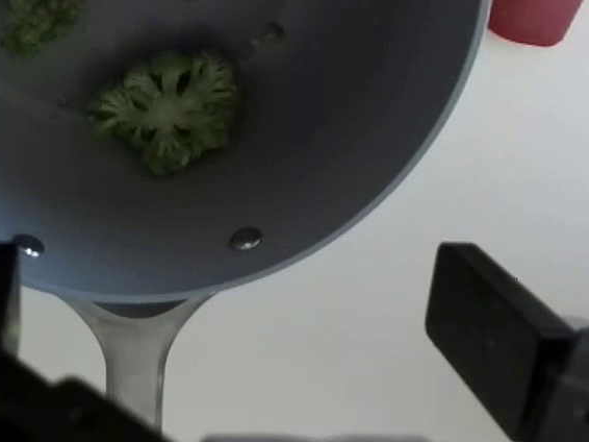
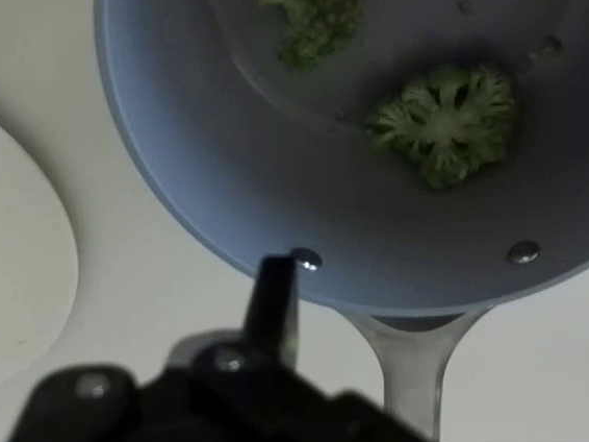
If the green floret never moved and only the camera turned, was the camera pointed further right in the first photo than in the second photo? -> yes
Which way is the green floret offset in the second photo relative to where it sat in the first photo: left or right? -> right
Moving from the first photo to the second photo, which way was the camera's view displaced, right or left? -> left
